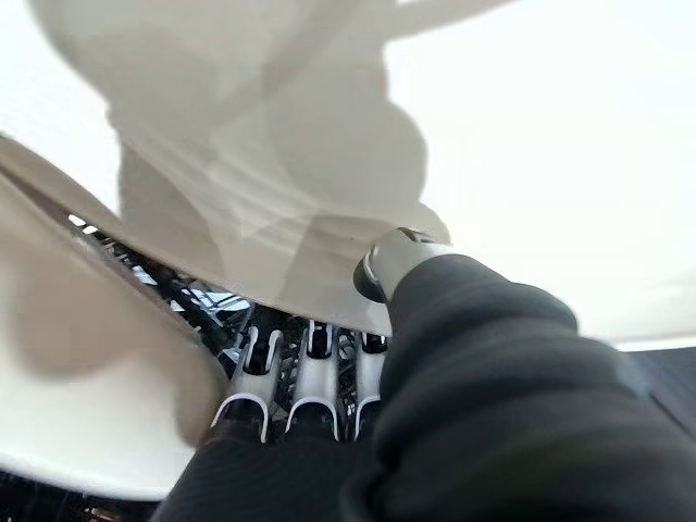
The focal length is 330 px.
Behind the surface at column 257, row 62, at a greater camera distance, sits the surface at column 294, row 257, by 0.030 m.
The surface at column 230, row 59 sits 0.091 m from the camera.
The depth of the surface at column 255, row 64 is 0.092 m.
Weighing the surface at column 337, row 307 against the surface at column 396, row 58 for camera distance, the nearer is the surface at column 396, row 58.
